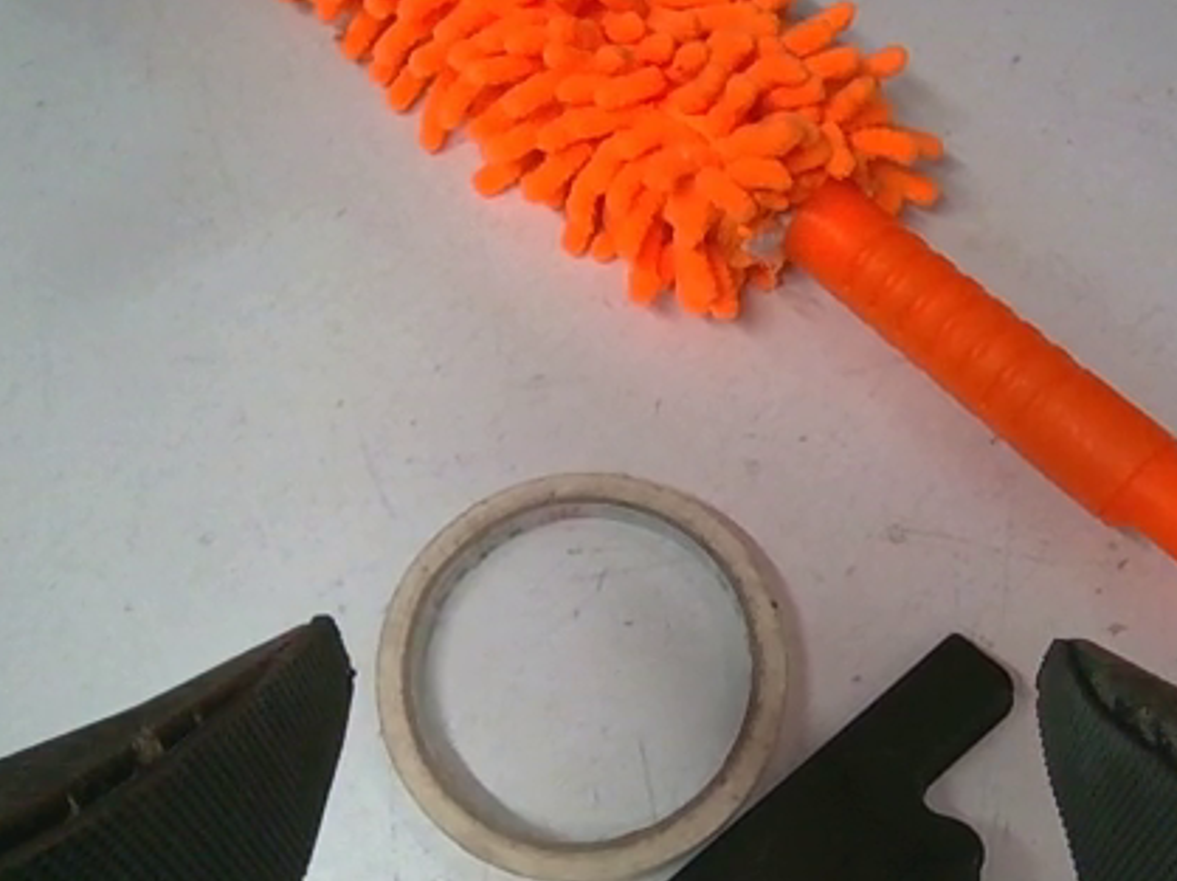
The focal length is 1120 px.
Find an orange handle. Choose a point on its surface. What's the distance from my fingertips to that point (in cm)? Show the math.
Where the fingertips would meet: pixel (691, 657), depth ≈ 14.9 cm
Orange handle: pixel (1085, 437), depth ≈ 24.2 cm
Ahead = object depth - fingertip depth = 24.2 - 14.9 = 9.3 cm
Right of the fingertips ≈ 8.5 cm
Down from the fingertips ≈ -3.7 cm
Total distance = √(ahead² + right² + down²) = √(9.3² + 8.5² + (-3.7)²) = 13.1 cm
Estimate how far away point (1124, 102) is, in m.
0.313
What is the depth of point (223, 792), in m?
0.113
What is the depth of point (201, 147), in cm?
31.3
